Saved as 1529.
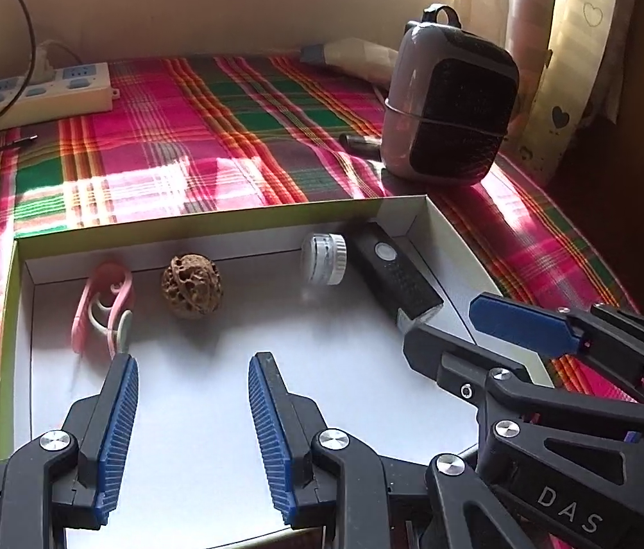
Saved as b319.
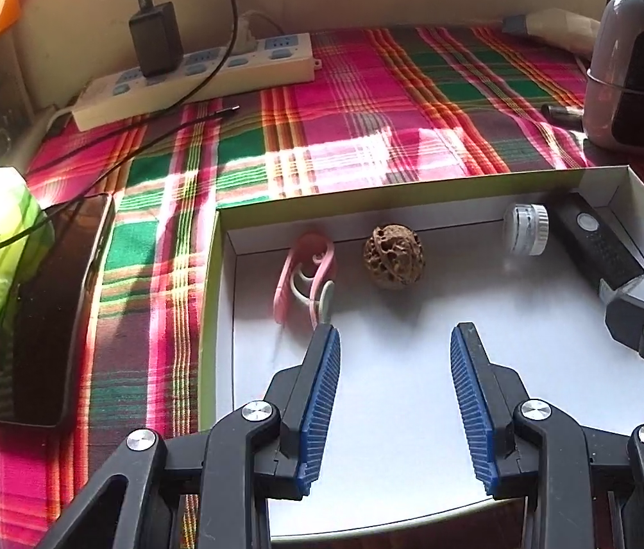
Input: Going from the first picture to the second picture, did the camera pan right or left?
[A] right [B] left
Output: [B]
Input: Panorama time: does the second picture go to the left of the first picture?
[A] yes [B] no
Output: [A]
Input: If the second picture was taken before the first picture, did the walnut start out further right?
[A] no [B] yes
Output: [B]
